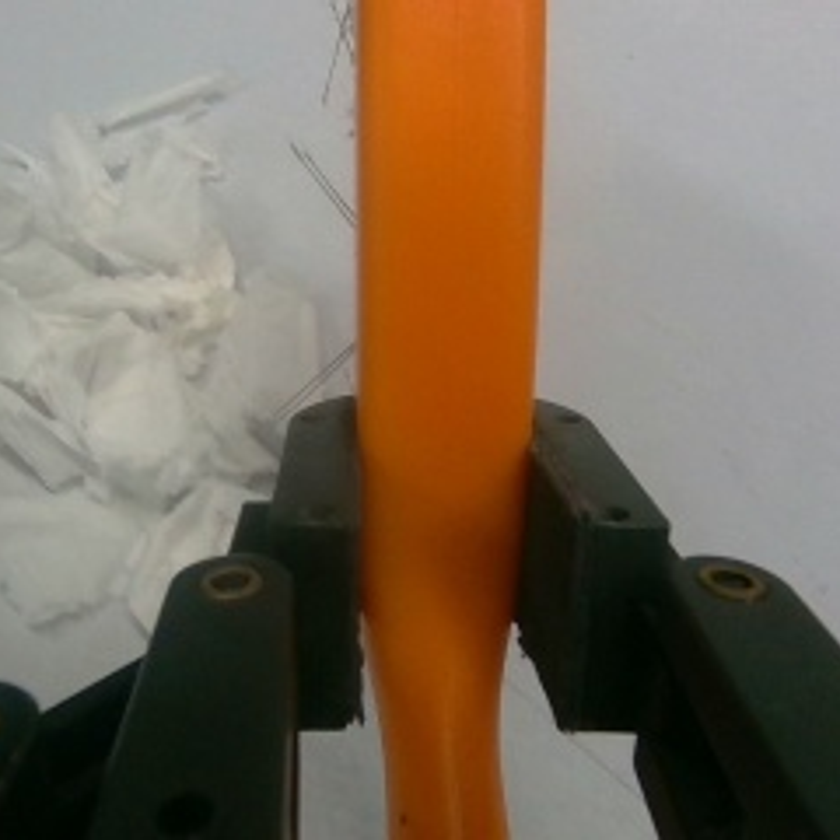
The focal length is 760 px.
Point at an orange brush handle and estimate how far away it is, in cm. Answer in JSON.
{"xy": [453, 50], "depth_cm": 8.3}
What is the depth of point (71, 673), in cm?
19.2
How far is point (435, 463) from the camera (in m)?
0.09
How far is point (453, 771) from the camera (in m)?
0.10
